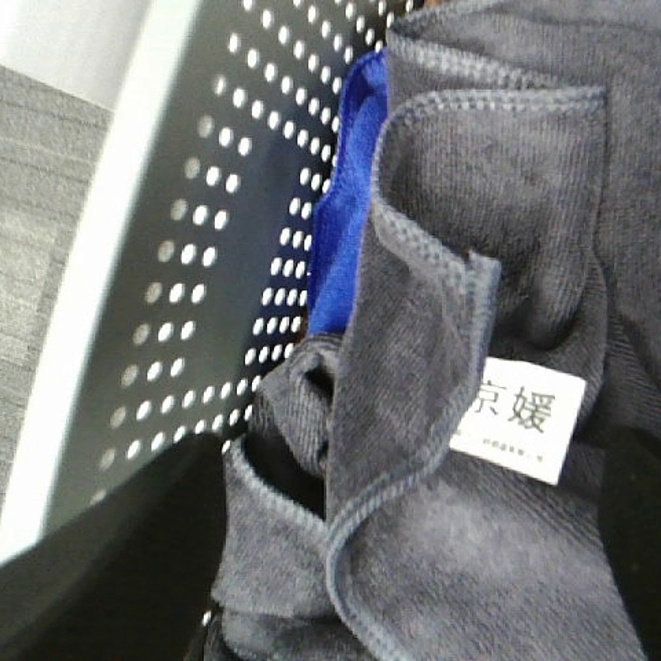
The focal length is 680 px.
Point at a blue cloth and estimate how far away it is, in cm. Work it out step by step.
Pixel: (340, 221)
Endpoints: (319, 334), (370, 51)
Span in the image = sqrt((370 - 319)^2 + (334 - 51)^2) = 288 px
Actual span ≈ 9.2 cm
Distance from the camera = focal length * actual span / span in the image = 680 * 9.2 / 288 = 21.7 cm
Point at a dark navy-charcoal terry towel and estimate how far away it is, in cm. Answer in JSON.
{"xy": [523, 247], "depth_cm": 18.1}
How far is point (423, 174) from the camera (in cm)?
17.9
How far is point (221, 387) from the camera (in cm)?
20.4
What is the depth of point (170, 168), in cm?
15.2
